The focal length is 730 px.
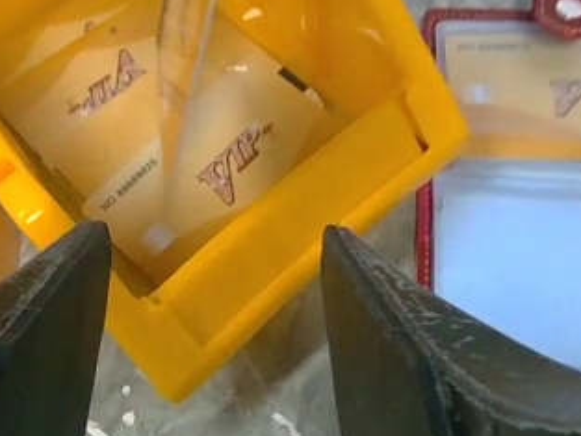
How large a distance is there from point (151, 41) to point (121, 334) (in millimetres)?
136

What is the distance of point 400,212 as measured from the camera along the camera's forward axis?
24.8cm

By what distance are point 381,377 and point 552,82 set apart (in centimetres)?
18.6

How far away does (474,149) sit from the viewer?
246 millimetres

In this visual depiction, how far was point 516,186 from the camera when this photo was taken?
0.239 metres

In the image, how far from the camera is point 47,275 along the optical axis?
110mm

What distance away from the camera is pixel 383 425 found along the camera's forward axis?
10.2cm

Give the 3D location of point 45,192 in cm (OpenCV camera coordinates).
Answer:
(-5.9, -0.6, 17.0)

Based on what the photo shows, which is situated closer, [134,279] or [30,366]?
[30,366]

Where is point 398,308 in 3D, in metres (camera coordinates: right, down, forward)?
(0.015, 0.013, 0.106)

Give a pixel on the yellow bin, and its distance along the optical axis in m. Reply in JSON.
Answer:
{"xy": [260, 307], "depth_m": 0.202}

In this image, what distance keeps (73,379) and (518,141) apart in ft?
0.579

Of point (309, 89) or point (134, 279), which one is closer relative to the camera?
point (134, 279)

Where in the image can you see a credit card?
(195,19)

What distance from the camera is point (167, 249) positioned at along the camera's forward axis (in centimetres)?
23.7

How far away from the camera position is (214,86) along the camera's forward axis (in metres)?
0.262

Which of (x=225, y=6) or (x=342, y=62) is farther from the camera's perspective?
(x=225, y=6)

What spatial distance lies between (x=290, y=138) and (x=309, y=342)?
0.230ft

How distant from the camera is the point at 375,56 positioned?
21.6 centimetres
